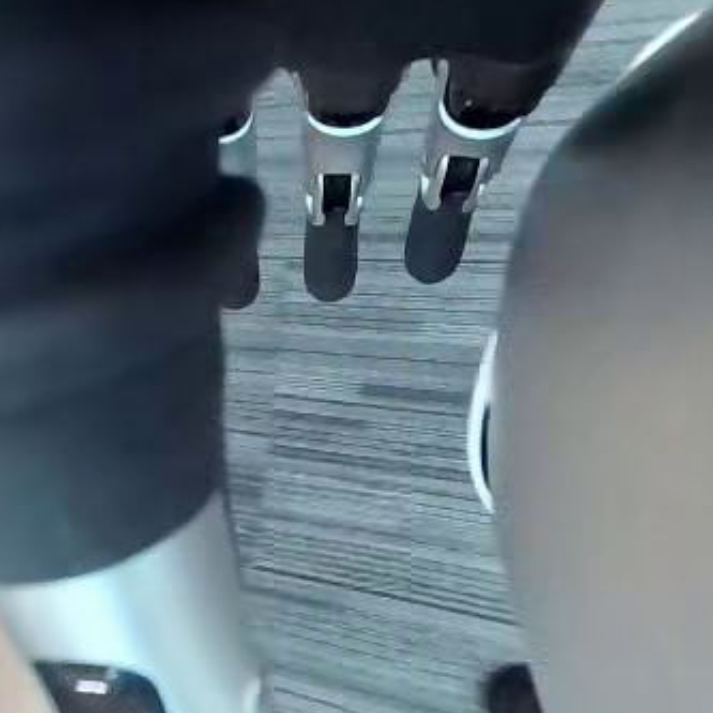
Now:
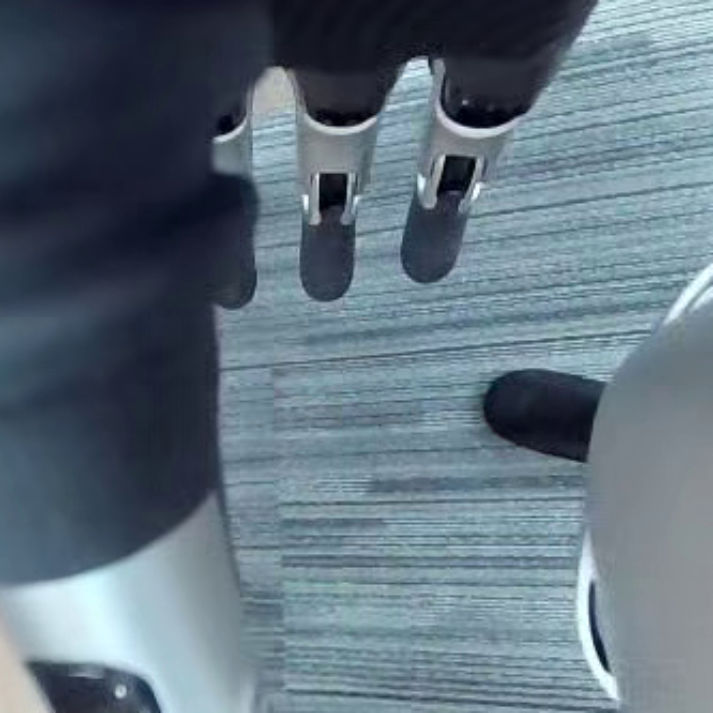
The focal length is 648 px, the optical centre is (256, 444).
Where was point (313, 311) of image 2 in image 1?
hidden
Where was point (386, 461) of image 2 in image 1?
[379, 366]
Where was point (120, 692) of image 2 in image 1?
on the gripper
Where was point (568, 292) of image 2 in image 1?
hidden
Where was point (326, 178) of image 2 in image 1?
on the gripper
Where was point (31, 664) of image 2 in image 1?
on the gripper
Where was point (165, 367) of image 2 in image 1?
on the gripper
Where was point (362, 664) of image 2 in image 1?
[327, 554]
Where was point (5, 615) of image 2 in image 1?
on the gripper
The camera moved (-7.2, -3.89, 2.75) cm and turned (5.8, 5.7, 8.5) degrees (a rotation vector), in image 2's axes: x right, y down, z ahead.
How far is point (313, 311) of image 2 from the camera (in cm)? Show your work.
Same point in image 1: hidden, so can't triangulate
Depth by eye ≈ 62.3 cm
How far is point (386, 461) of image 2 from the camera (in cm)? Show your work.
Same point in image 1: (379, 366)
Lens distortion: small
Corrected for the turn = (379, 366) rotated by (-5.8, -5.7, -8.5) degrees = (305, 420)
Disparity in x = 305 − 386 = -81 px
Pixels from centre = 305 − 256 = 49 px
Depth = (focal length × move right − pixels from centre × move ahead) / disparity = (648 × (-7.2) − 49 × 2.75) / (-81) = (-4665.6 − 134.75) / (-81) = -4800.35 / (-81) = 59.3 cm
